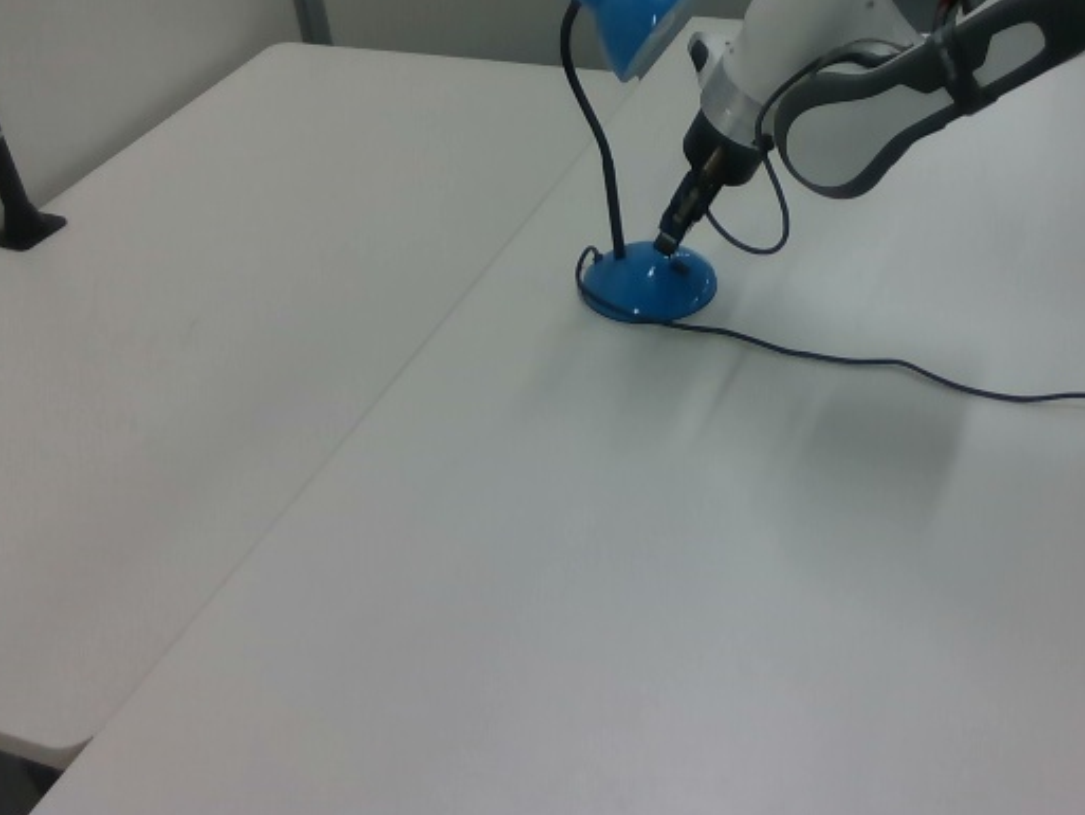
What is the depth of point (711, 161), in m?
1.156
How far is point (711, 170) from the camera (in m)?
1.162
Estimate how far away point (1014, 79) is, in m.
0.913
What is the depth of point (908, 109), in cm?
95.0
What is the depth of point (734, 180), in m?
1.170
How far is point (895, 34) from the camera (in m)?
1.034
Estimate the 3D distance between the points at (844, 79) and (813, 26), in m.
0.081
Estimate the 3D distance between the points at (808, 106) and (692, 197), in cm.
22.2
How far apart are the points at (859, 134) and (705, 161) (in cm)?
21.7
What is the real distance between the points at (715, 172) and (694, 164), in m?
0.021
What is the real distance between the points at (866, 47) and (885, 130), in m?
0.103
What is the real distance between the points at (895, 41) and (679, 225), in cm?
25.9
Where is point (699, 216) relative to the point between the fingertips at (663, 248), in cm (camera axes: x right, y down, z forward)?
3.2, -2.4, -6.5
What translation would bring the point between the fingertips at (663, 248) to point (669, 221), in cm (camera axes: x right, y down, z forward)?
0.2, -1.6, -10.2
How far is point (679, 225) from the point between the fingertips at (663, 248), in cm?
10.5
